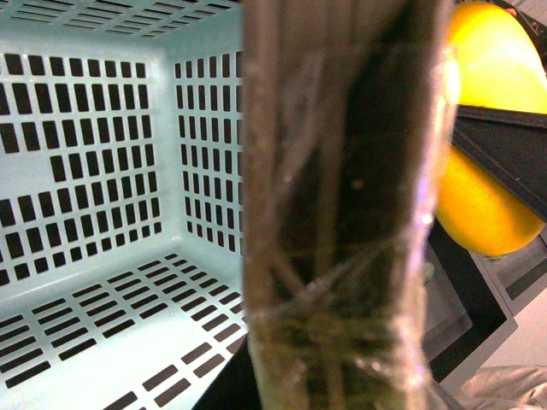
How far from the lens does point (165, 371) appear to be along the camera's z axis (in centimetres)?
23.1

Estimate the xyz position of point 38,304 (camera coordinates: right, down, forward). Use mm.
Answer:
(-192, 78, 277)

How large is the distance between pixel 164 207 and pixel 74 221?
3.33 inches

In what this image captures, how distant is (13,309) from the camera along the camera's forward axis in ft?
0.883

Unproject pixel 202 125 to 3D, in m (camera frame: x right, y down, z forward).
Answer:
(-0.064, -0.075, 0.306)

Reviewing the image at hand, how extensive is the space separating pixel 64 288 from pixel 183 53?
8.98 inches

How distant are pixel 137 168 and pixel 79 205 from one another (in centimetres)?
5.9

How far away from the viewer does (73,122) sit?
0.258 meters

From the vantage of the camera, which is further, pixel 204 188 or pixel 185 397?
pixel 204 188

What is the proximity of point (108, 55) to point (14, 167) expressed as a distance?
0.112 m

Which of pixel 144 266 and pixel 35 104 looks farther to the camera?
pixel 144 266

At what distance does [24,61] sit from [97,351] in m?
0.208

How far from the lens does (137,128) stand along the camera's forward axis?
0.301m

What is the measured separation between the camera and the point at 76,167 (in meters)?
0.269

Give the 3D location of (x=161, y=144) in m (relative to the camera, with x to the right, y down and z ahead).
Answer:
(-0.104, -0.061, 0.318)

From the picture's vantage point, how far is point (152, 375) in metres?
0.227

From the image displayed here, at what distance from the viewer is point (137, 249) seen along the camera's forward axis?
33.7 cm

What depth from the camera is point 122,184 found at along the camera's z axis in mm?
309

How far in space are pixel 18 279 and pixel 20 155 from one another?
102 mm

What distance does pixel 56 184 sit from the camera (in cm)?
26.4

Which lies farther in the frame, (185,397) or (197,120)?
(197,120)
